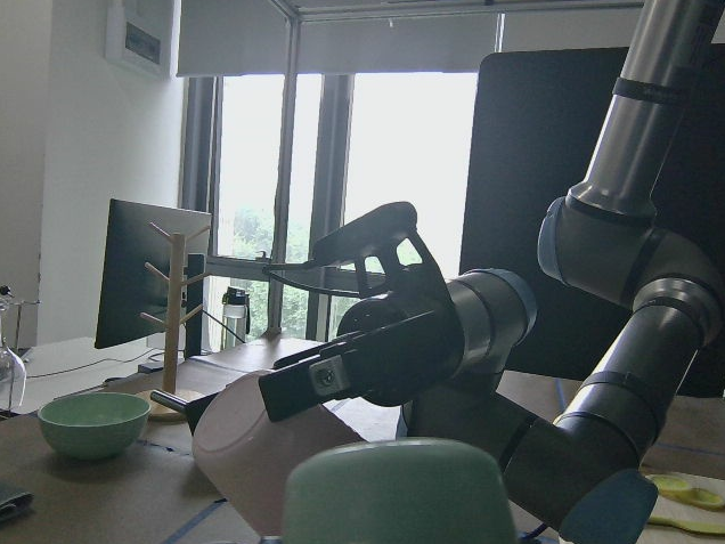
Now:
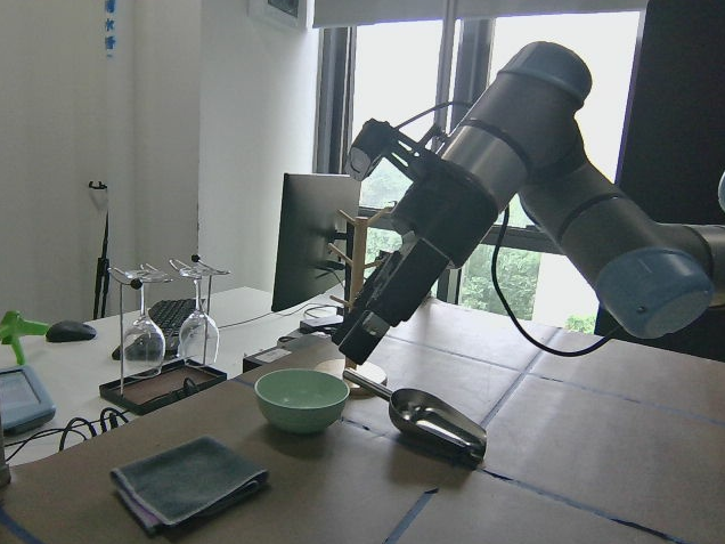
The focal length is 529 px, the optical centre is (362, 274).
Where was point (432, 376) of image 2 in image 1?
hidden
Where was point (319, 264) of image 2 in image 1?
[156, 300]
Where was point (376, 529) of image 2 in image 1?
[147, 540]
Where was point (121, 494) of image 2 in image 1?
out of view
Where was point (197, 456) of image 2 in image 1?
out of view
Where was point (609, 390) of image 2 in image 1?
hidden
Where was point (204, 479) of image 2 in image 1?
out of view
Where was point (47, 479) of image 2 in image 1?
out of view
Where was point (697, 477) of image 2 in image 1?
hidden
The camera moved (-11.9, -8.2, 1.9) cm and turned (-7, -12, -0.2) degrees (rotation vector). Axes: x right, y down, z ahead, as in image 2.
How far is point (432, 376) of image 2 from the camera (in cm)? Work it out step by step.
Match in image 1: hidden, so can't triangulate
Estimated depth ≈ 109.0 cm
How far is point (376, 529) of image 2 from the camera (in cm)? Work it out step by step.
Match in image 1: (147, 540)
Lens distortion: small
Corrected for the turn = (147, 540) rotated by (7, 12, 0.2) degrees = (274, 450)
Parallax in x = 274 - 376 = -102 px
Pixels from centre = 274 - 362 = -88 px
Depth = (focal length × move right - pixels from centre × move ahead) / parallax = (529 × (-11.9) - (-88) × 1.9) / (-102) = (-6295.1 - (-167.2)) / (-102) = -6127.9 / (-102) = 60.1 cm
